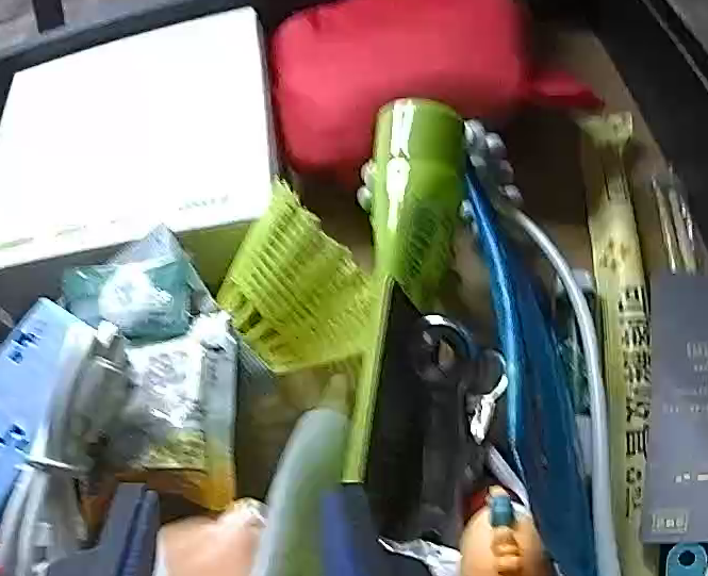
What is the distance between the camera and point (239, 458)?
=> Approx. 16.8 cm
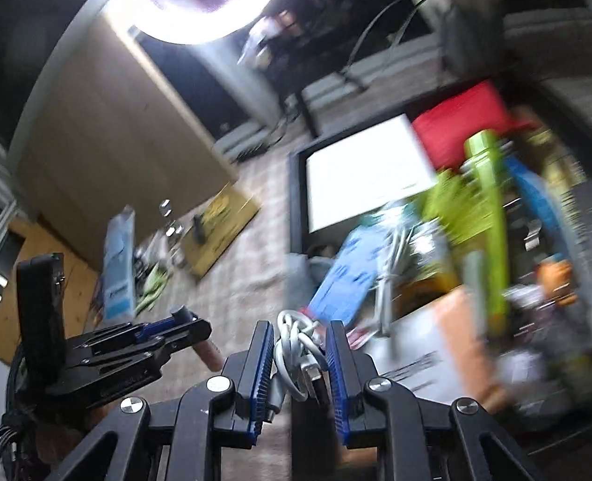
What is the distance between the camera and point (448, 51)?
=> Approx. 30.6 cm
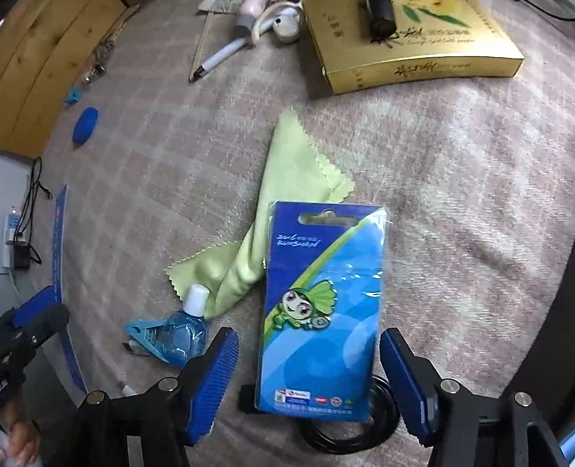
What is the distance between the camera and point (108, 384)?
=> Approx. 19.8 cm
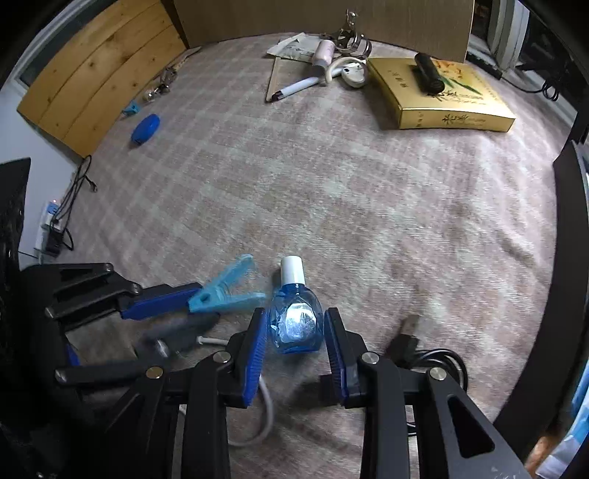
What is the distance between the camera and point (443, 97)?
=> Approx. 12.1 cm
